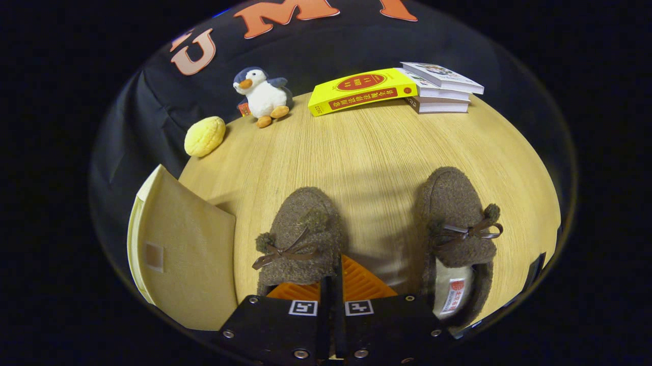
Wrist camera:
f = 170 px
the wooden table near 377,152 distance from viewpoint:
0.27 meters.
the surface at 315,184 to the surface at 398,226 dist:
0.14 meters.
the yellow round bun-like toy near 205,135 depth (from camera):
0.40 meters.
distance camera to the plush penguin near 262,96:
0.37 meters.
